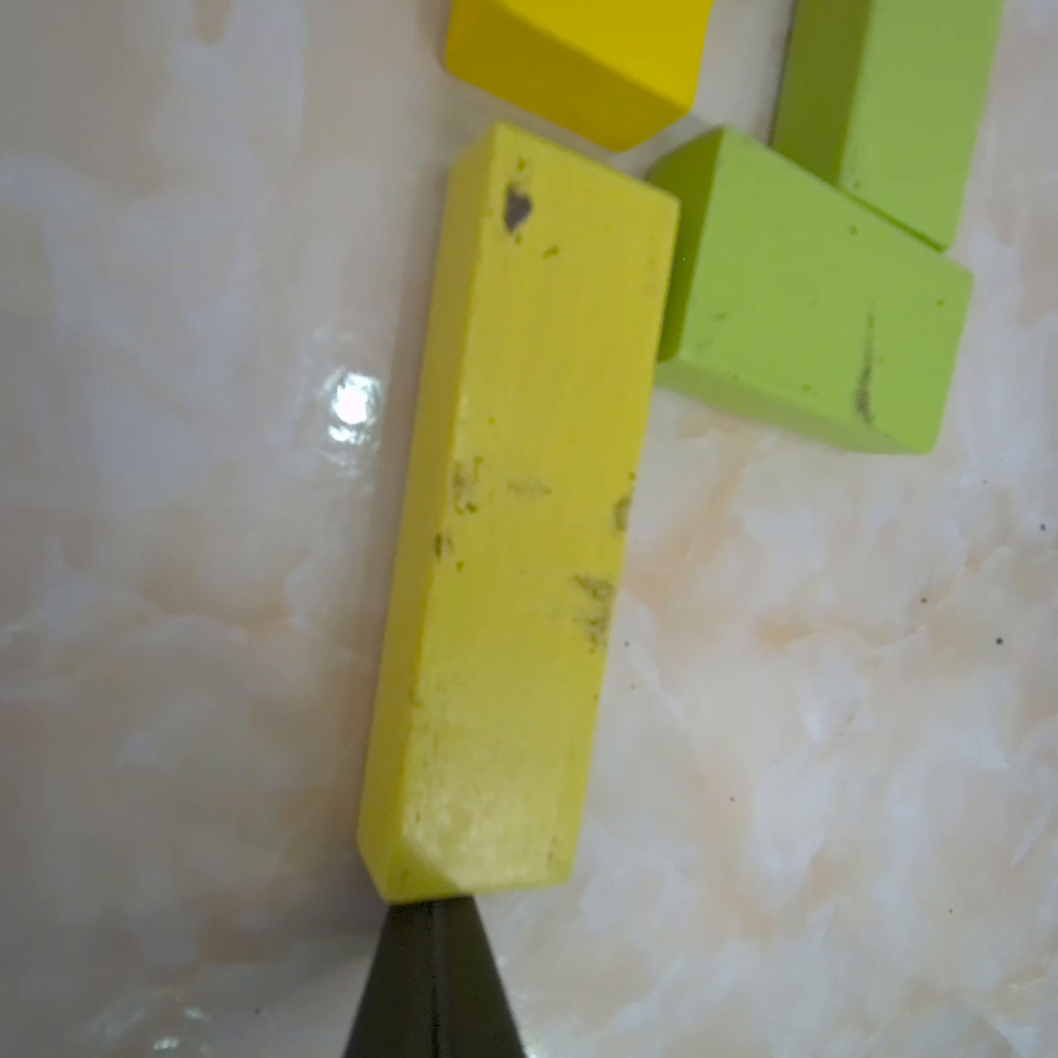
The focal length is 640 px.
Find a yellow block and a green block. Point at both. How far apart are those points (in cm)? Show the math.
Yellow block: pixel (559, 233), depth ≈ 7.5 cm
Green block: pixel (887, 72), depth ≈ 9.4 cm
Difference in the image plane ≈ 6.1 cm
Depth difference = 9.4 - 7.5 = 1.9 cm
Distance = sqrt(difference in the image plane^2 + depth difference^2) = sqrt(6.1^2 + 1.9^2) = 6.4 cm
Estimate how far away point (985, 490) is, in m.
0.143
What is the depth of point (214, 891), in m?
0.086
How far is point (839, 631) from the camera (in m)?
0.129
